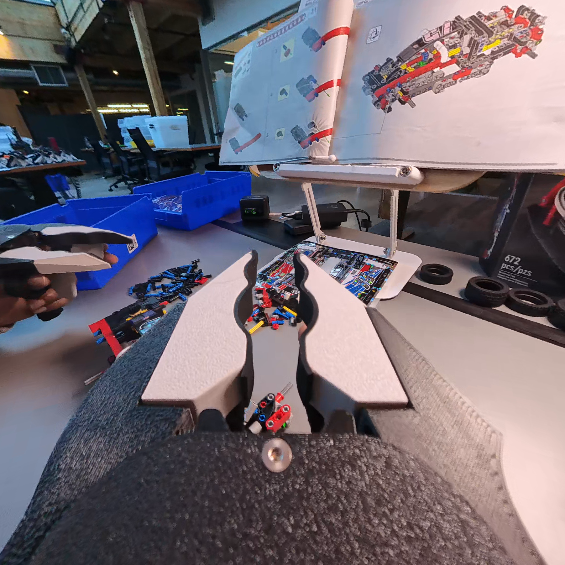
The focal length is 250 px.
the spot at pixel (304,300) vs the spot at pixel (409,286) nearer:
the spot at pixel (304,300)
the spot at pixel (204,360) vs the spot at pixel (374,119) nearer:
the spot at pixel (204,360)
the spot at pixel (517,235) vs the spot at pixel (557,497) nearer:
the spot at pixel (557,497)
